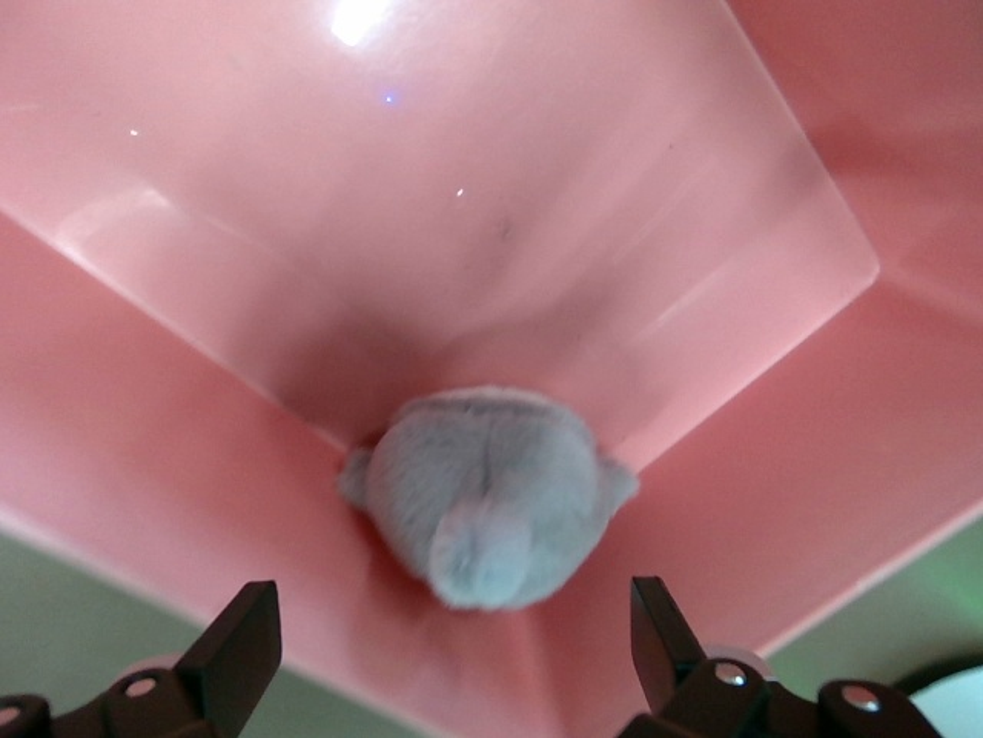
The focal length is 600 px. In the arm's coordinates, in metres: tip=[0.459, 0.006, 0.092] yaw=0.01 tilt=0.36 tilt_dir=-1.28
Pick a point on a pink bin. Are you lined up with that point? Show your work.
Pink bin: at (687, 219)
Where the gripper would land: (452, 538)
Error right in the image ≈ 0.098 m
Error up in the image ≈ 0.076 m
Image right, in the arm's axes = (cos(yaw), sin(yaw)) = (cos(0.01), sin(0.01)) = (1.000, 0.010)
Image up, in the arm's axes = (-sin(yaw), cos(yaw)) = (-0.010, 1.000)
Move = error right * image right + error up * image up = 0.098 * (1.000, 0.010) + 0.076 * (-0.010, 1.000) = (0.097, 0.077) m
Goal = tip + move = (0.459, 0.006) + (0.097, 0.077) = (0.556, 0.083) m
Distance to move = sqrt(0.097^2 + 0.077^2) = 0.124 m
Lined up (within 0.02 m)? 0.124 >= 0.02, so no
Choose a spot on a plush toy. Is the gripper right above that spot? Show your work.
Plush toy: at (489, 491)
Where the gripper would land: (452, 538)
Error right in the image ≈ 0.013 m
Error up in the image ≈ 0.005 m
Image right, in the arm's axes = (cos(yaw), sin(yaw)) = (cos(0.01), sin(0.01)) = (1.000, 0.010)
Image up, in the arm's axes = (-sin(yaw), cos(yaw)) = (-0.010, 1.000)
Move = error right * image right + error up * image up = 0.013 * (1.000, 0.010) + 0.005 * (-0.010, 1.000) = (0.013, 0.005) m
Goal = tip + move = (0.459, 0.006) + (0.013, 0.005) = (0.472, 0.011) m
Distance to move = sqrt(0.013^2 + 0.005^2) = 0.014 m
Lined up (within 0.02 m)? 0.014 < 0.02, so yes
